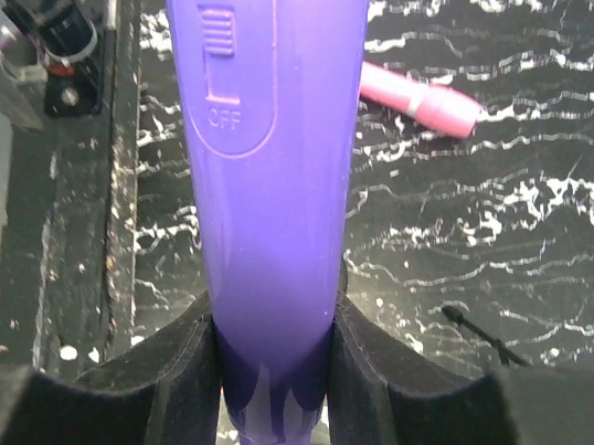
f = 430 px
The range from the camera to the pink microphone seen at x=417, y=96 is 0.470 m.
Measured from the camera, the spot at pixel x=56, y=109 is 0.518 m away.
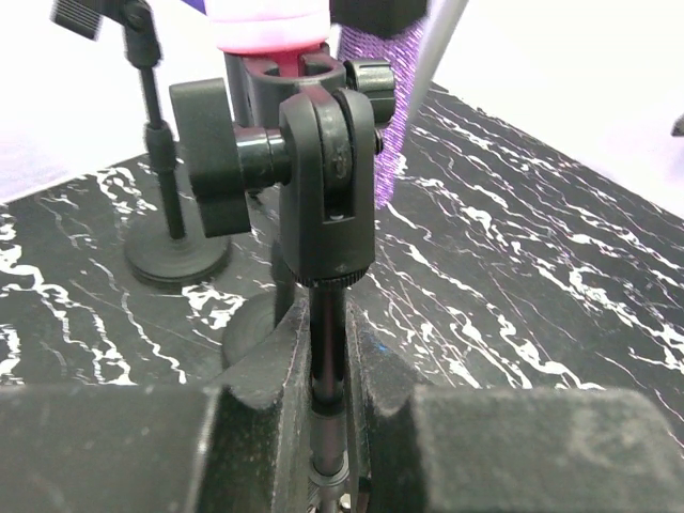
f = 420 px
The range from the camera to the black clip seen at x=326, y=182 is 0.076 m.
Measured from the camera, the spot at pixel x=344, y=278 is 0.091 m away.
